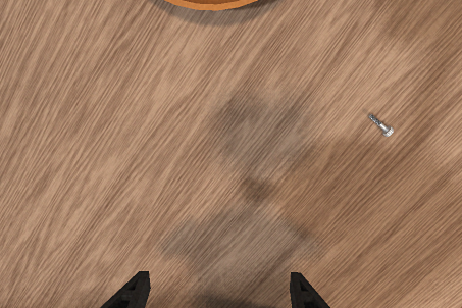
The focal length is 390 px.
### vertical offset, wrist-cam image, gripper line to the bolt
Jog 29 mm up.

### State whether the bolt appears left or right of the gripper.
Going by the photo, right.

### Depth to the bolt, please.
Around 265 mm.

